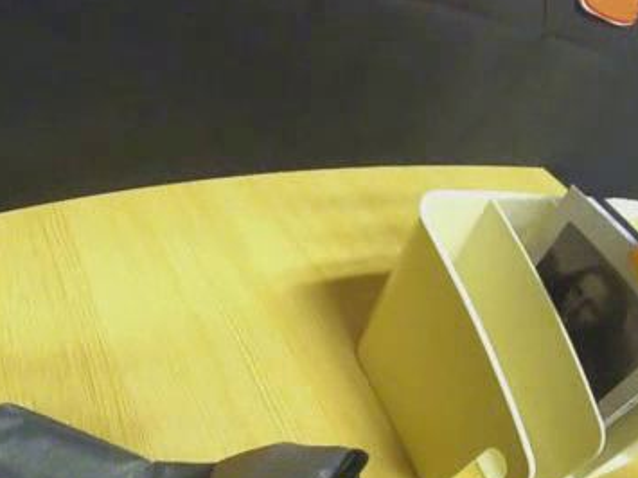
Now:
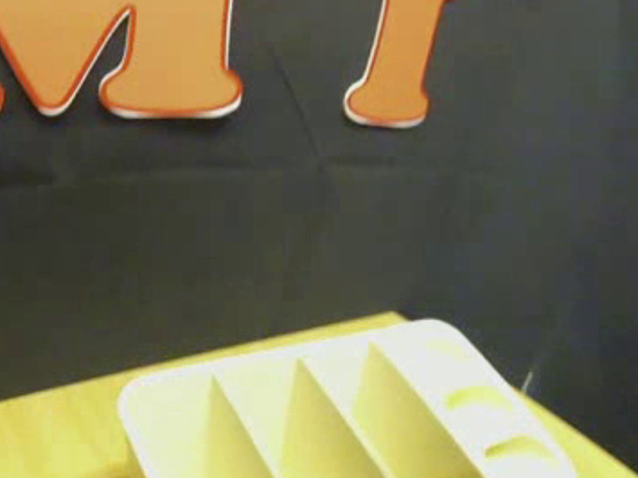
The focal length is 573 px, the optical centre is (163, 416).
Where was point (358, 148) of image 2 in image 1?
[577, 30]
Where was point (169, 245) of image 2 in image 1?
[399, 68]
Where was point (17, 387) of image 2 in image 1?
[207, 177]
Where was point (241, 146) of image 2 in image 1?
[492, 1]
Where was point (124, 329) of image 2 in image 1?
[328, 138]
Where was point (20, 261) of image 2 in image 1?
[261, 52]
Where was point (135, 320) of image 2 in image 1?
[341, 131]
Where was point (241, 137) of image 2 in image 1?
out of view
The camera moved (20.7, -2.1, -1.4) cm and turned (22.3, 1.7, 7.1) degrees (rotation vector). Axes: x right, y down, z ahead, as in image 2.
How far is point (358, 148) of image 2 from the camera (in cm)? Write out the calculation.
Match in image 1: (577, 30)
Lens distortion: too large to triangulate
Estimated depth ≈ 66.2 cm
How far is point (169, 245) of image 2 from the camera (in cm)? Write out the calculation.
Match in image 1: (399, 68)
Lens distortion: too large to triangulate
Estimated depth ≈ 68.2 cm
